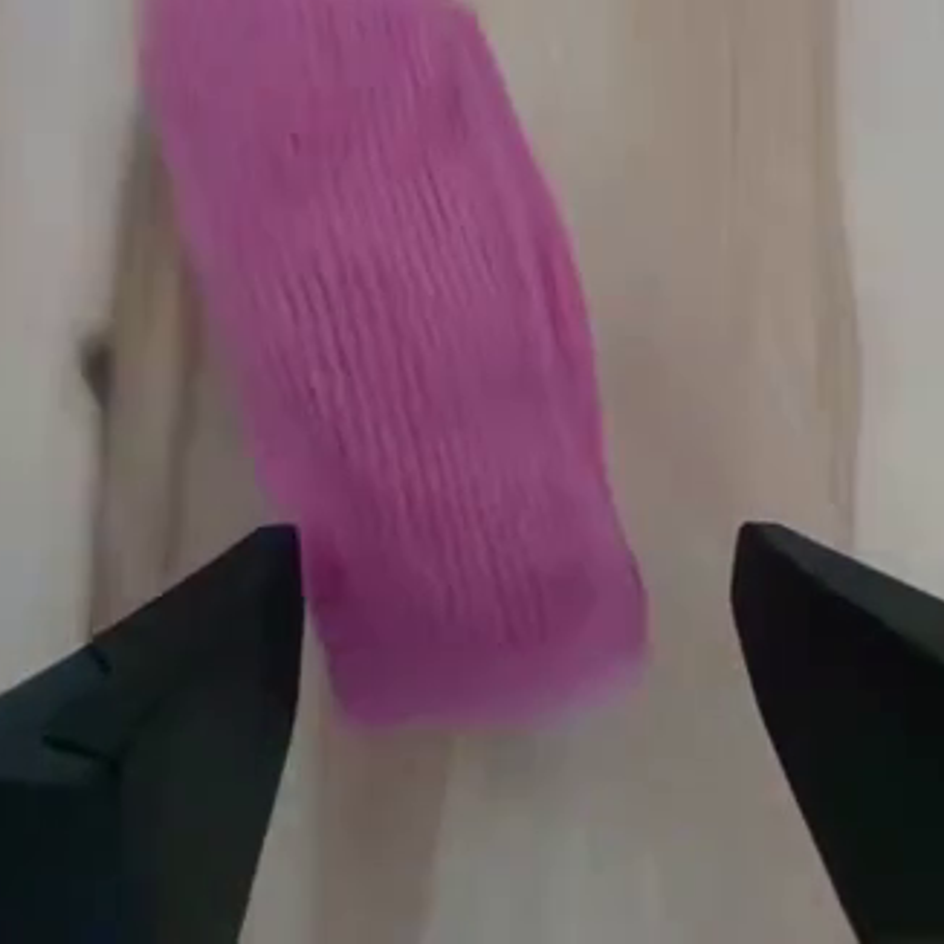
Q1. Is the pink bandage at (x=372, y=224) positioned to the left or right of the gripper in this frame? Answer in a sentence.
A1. The lateral correction needed for the pink bandage at (x=372, y=224) is to the left.

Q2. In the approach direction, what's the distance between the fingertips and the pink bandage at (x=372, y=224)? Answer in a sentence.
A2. The axial distance from the jaws to the pink bandage at (x=372, y=224) is 1.1 centimetres.

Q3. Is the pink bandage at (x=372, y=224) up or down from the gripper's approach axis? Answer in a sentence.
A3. For pointing at the pink bandage at (x=372, y=224), the required vertical shift in the gripper's own frame is up.

